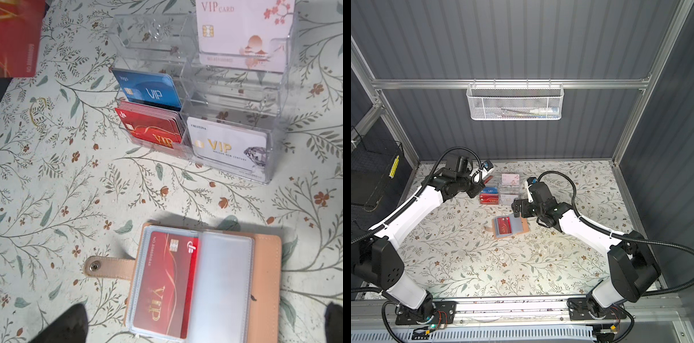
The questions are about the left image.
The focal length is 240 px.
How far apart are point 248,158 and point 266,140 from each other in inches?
1.20

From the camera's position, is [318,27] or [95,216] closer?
[318,27]

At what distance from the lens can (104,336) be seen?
276 millimetres

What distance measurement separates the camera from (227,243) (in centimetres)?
21.8

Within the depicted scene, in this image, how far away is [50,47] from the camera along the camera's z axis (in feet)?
1.79

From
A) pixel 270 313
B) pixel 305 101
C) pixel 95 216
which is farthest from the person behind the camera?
pixel 95 216

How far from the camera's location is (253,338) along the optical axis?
0.19 metres

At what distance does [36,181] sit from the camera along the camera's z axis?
0.42 m

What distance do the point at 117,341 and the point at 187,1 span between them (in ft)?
1.48

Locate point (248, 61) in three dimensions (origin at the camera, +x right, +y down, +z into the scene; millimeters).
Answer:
(69, -91, 207)

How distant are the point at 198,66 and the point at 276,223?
166 mm

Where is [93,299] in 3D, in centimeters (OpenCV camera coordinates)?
(-9.1, 14.4, 29.9)

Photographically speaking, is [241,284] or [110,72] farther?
[110,72]

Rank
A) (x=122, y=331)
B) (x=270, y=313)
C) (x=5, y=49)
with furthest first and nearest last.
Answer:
(x=122, y=331), (x=270, y=313), (x=5, y=49)

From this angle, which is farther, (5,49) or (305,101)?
(305,101)

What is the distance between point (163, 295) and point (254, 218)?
0.11 metres

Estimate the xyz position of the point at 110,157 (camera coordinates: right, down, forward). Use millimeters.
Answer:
(-84, -18, 362)

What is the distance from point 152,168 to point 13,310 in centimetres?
26.2

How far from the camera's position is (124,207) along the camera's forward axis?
320 mm

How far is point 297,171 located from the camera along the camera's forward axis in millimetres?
227

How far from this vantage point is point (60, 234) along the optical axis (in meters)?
0.36

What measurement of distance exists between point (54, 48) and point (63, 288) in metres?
0.44

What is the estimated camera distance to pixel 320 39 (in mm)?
259
